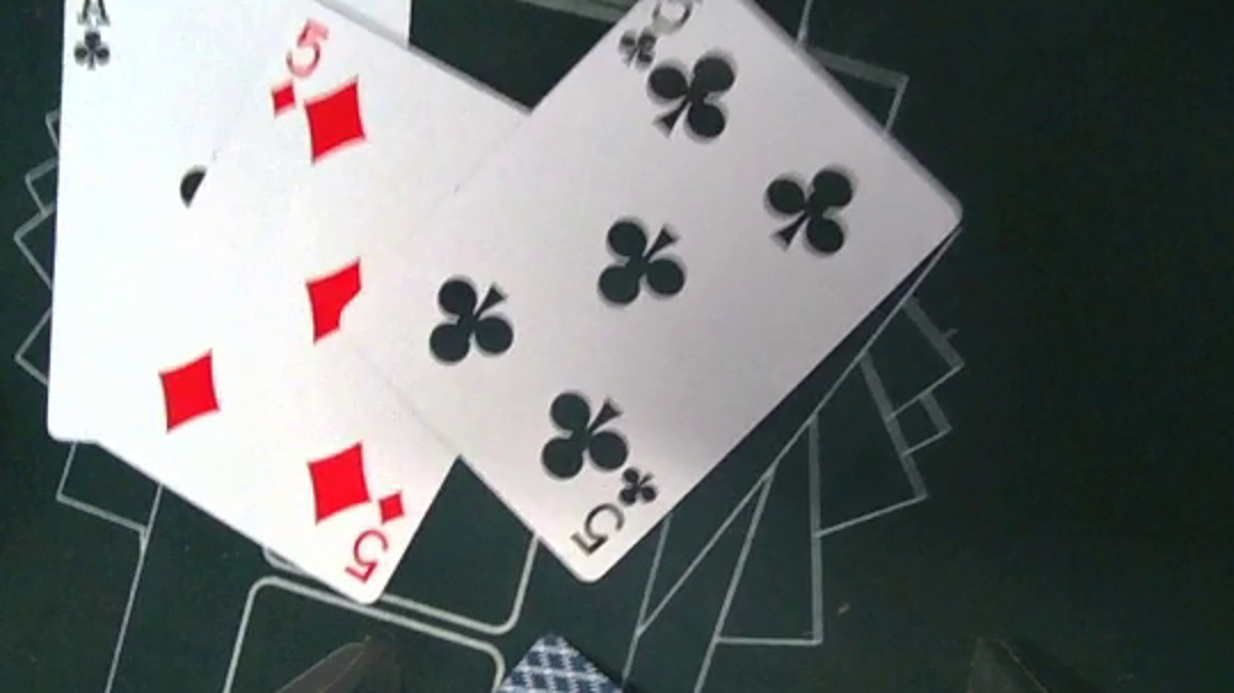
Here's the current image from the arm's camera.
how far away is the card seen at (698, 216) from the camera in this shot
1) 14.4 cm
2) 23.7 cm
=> 1
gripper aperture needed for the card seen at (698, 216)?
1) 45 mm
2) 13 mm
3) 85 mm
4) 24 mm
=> 3
